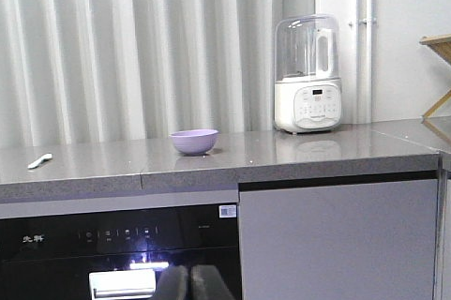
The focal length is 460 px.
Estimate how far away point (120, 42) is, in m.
1.669
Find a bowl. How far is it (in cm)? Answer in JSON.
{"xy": [187, 142], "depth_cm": 123.7}
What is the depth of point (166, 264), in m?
1.153
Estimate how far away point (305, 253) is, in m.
1.122
